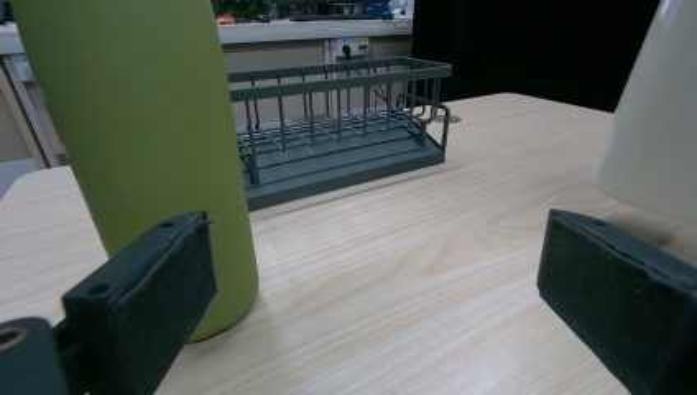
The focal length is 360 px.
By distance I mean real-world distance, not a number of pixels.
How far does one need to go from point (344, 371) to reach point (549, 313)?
4.83 inches

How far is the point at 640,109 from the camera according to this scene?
0.738 ft

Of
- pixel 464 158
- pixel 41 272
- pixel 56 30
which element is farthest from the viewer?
pixel 464 158

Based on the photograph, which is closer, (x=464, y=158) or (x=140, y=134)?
(x=140, y=134)

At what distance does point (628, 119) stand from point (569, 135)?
11.22 inches

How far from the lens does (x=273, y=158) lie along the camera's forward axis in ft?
1.153

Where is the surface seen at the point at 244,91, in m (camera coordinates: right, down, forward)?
(-0.078, -0.080, 0.268)

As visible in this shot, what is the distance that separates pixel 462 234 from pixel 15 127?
63.30 inches

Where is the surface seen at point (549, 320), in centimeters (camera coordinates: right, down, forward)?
(11.3, 6.9, 20.0)

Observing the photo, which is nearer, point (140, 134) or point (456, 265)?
point (140, 134)

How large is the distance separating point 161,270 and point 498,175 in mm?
363

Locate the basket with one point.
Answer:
(346, 124)

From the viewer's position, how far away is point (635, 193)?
23.2 centimetres

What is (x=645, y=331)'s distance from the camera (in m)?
0.064

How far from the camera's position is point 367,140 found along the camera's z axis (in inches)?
15.43

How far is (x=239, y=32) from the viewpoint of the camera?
1434 mm

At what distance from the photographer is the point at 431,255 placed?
0.832 feet

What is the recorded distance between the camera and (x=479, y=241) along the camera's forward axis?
269mm

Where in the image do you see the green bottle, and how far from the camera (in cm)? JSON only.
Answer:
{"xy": [140, 124], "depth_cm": 13.9}
